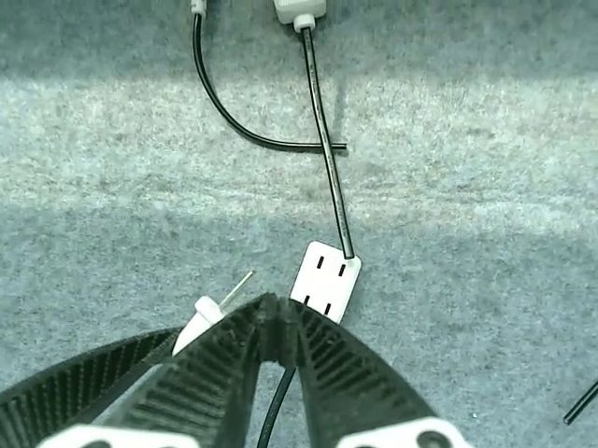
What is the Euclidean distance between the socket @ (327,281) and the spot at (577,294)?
about 5.4 inches
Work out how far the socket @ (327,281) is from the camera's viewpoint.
about 8.5 inches
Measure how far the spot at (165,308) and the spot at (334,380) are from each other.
about 6.5 inches
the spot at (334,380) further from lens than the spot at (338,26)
nope
